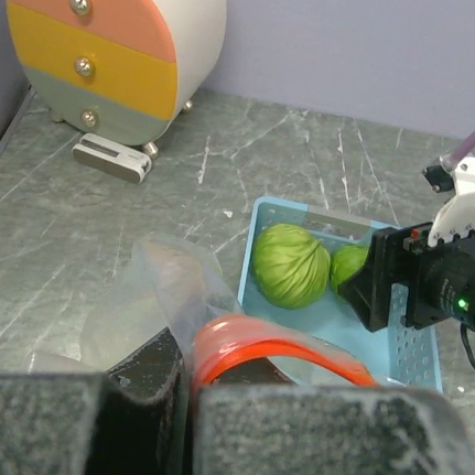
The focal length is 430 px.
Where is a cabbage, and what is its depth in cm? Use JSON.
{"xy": [290, 259], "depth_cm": 46.7}
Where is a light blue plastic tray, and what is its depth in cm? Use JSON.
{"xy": [398, 353], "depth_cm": 49.2}
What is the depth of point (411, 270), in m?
0.39
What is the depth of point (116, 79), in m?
0.52
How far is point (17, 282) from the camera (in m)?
0.49
